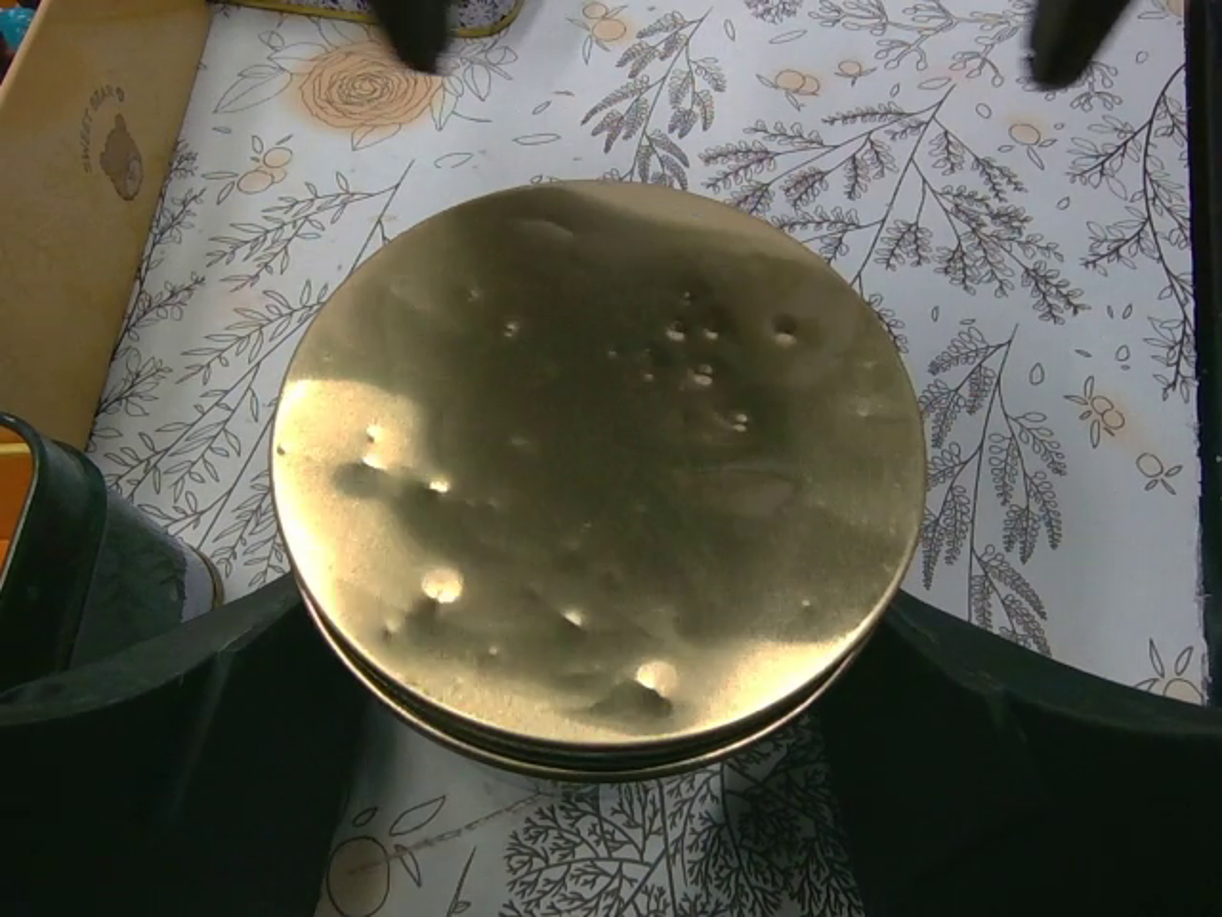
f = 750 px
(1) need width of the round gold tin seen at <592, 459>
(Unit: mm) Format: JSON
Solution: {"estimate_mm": 78}
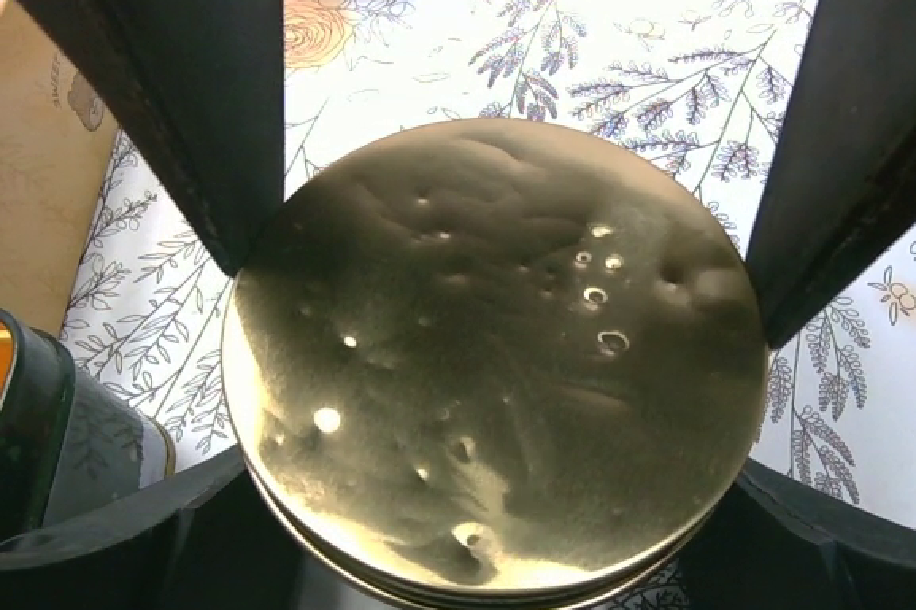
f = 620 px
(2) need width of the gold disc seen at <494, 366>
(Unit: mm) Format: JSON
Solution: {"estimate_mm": 74}
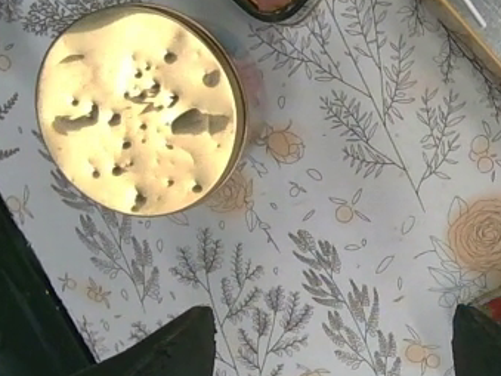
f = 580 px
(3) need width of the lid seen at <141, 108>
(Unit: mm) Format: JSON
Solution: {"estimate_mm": 83}
